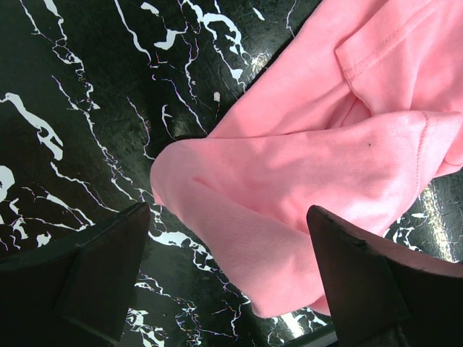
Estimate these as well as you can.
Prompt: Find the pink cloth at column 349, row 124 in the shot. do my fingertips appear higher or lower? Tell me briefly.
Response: In the shot, the fingertips appear lower than the pink cloth at column 349, row 124.

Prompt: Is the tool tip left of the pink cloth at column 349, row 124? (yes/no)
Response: yes

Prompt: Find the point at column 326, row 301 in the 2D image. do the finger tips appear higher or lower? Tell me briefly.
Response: The finger tips are higher in the 2D image.

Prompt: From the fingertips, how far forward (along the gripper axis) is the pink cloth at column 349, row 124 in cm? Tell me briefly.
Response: The pink cloth at column 349, row 124 is 7.7 cm ahead.

